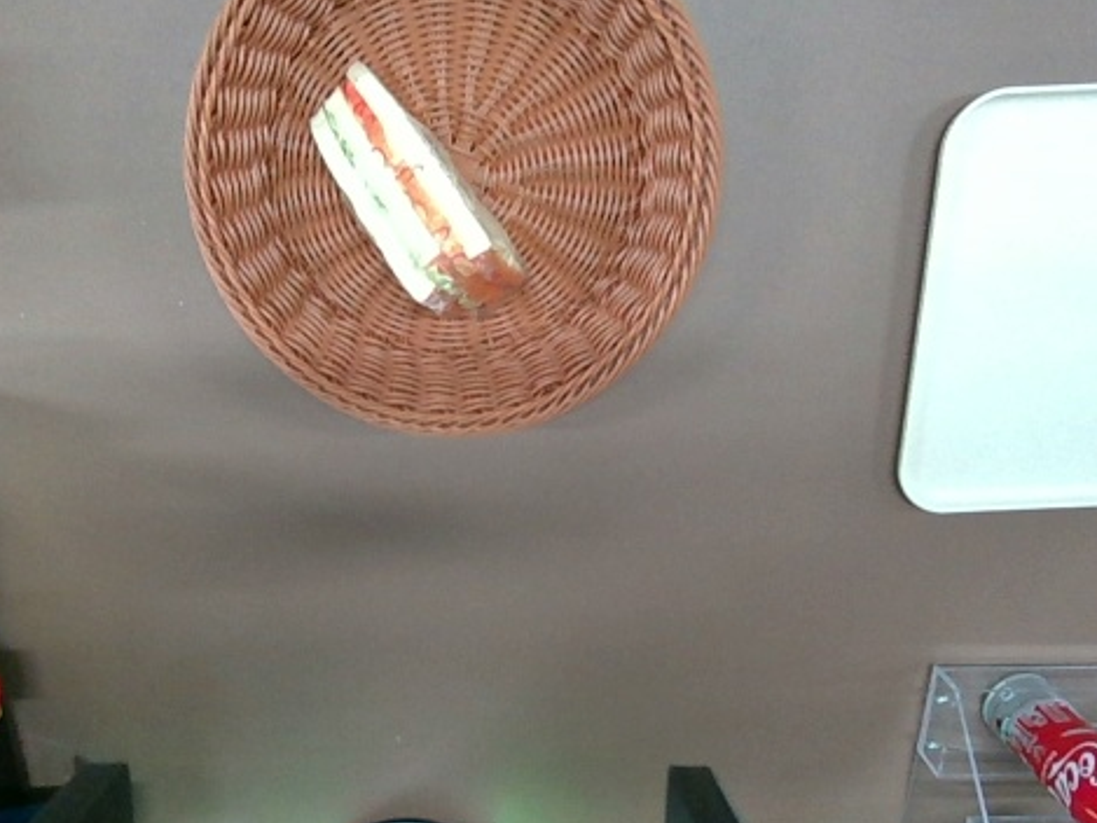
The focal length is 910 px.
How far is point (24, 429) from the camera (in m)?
0.61
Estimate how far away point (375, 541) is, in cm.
63.9
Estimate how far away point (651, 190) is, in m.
0.53
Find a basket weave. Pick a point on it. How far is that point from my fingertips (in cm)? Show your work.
Where the fingertips would meet: pixel (406, 779), depth ≈ 16.3 cm
Basket weave: pixel (532, 38), depth ≈ 50.6 cm
Forward = object depth - fingertip depth = 50.6 - 16.3 = 34.3 cm
Right of the fingertips ≈ 4.5 cm
Down from the fingertips ≈ -30.5 cm
Total distance = √(forward² + right² + down²) = √(34.3² + 4.5² + (-30.5)²) = 46.1 cm
